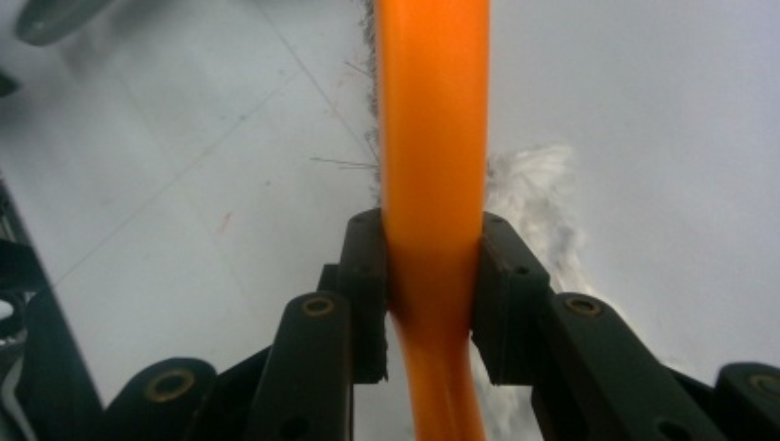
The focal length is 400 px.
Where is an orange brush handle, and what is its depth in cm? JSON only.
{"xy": [431, 35], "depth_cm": 7.8}
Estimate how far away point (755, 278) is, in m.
0.148
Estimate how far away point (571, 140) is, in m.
0.168
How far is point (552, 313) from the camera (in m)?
0.070
